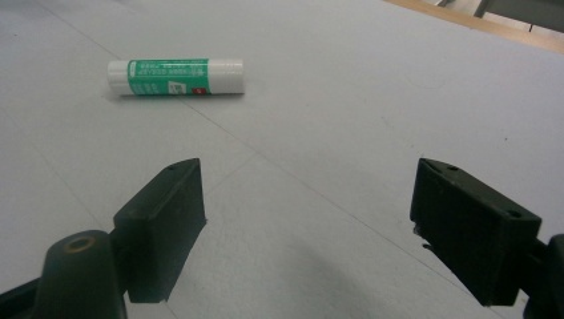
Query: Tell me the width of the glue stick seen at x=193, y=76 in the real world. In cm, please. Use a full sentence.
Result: The breadth of the glue stick seen at x=193, y=76 is about 2.3 centimeters.
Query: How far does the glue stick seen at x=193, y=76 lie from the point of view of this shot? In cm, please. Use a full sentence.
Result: From where the picture was taken, the glue stick seen at x=193, y=76 is about 20.7 centimeters away.
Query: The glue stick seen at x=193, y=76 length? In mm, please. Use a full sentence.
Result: At its longest, the glue stick seen at x=193, y=76 measures roughly 95 millimeters.
